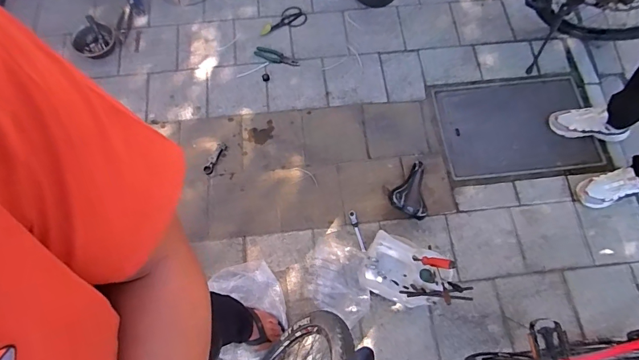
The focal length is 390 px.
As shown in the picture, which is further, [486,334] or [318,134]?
[318,134]

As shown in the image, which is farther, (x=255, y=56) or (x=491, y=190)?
(x=255, y=56)

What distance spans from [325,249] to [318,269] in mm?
75

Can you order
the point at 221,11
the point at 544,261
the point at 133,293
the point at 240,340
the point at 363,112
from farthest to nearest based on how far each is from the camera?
1. the point at 221,11
2. the point at 363,112
3. the point at 544,261
4. the point at 240,340
5. the point at 133,293

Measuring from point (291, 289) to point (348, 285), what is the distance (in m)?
0.204

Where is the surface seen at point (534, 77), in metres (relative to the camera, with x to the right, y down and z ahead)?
(0.889, -0.423, 1.603)

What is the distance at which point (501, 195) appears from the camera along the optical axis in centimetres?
144.1

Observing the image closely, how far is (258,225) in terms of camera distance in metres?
1.409

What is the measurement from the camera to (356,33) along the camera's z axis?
1.671 meters

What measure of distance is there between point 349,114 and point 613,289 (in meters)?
1.101

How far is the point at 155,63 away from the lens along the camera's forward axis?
1629 mm

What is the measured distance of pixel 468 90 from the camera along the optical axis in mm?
1595

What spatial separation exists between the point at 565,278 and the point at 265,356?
102.6 cm

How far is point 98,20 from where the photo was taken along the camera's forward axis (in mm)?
1646

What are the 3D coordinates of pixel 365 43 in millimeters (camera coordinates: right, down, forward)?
(198, -581, 1652)

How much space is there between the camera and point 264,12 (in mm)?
1707

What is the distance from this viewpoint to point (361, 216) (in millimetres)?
1418

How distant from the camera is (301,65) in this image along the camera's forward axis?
1.626 m

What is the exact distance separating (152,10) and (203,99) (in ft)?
1.757

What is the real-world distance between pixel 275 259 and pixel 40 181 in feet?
4.030

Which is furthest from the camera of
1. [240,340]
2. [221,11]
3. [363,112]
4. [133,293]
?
[221,11]

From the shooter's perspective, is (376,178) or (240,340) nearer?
(240,340)

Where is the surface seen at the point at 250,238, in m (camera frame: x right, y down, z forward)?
(-0.245, 0.211, 1.385)
